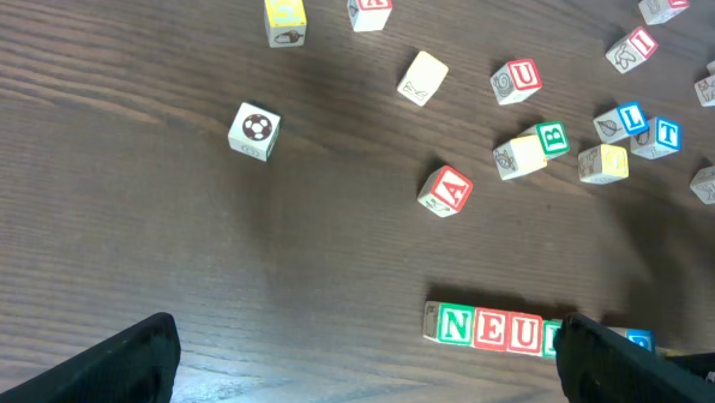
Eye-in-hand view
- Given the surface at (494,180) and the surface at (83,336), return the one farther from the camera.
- The surface at (494,180)
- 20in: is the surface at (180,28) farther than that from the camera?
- No
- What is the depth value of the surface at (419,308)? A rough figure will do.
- 13in
